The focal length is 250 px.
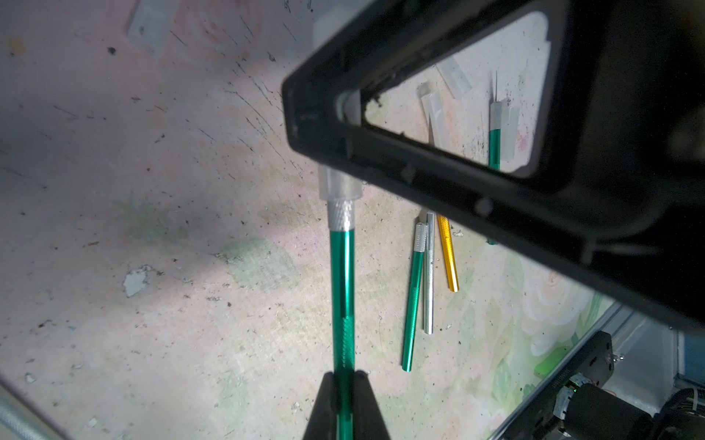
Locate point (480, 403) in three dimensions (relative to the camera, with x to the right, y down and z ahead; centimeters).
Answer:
(14.0, 16.2, 25.4)

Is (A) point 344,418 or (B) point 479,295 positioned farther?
(B) point 479,295

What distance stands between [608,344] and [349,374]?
444 mm

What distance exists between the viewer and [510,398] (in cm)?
27.3

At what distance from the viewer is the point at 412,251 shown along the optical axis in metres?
0.194

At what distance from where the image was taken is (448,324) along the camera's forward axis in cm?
22.0

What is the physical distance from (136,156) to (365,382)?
0.463 ft

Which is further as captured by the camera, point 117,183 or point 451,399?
point 451,399

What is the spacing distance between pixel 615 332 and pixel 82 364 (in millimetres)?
565

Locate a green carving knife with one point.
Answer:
(342,289)

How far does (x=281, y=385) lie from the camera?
0.166m

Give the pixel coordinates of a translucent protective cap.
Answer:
(339, 186)

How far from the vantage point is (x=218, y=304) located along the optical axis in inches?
5.64

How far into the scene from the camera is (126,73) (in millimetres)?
114

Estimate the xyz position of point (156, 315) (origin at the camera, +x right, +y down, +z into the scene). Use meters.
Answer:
(-0.101, 0.041, 0.132)

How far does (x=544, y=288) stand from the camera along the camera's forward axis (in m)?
0.269

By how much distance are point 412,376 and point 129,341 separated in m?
0.199

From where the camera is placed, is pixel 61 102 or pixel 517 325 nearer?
pixel 61 102

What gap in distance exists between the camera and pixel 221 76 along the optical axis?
0.424ft
